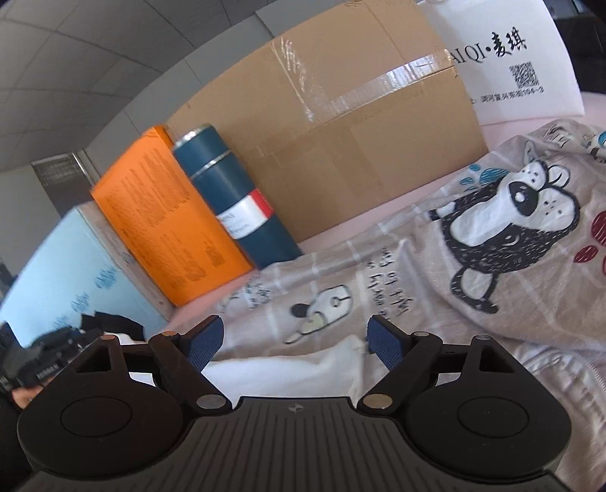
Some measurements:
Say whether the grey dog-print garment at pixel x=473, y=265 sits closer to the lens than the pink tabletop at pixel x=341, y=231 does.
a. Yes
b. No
a
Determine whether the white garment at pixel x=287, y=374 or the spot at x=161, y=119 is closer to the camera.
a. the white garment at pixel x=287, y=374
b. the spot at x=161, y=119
a
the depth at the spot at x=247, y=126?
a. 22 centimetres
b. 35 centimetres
b
